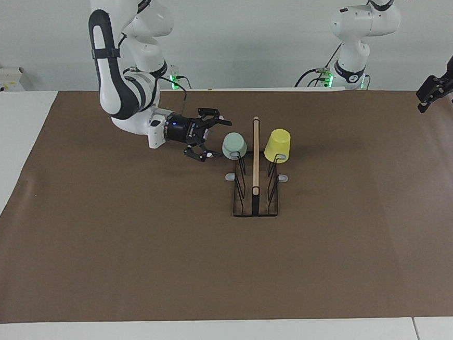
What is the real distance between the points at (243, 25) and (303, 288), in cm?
135.9
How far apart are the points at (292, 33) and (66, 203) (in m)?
1.380
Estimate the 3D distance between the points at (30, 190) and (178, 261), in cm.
51.6
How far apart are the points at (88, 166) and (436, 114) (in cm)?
124.0
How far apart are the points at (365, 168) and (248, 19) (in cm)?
106.1
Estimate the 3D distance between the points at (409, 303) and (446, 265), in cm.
16.4
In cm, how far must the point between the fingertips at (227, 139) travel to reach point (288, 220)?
30.0
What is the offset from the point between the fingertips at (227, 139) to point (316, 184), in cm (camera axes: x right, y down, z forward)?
27.4, 13.7, 12.8
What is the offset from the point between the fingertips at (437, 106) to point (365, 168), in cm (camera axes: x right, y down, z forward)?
-7.1, 16.3, 28.4
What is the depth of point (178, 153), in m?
1.069
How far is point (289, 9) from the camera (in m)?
1.639
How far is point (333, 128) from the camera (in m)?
1.148
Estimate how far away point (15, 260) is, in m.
0.858
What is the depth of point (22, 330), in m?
0.762
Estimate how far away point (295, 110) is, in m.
1.199
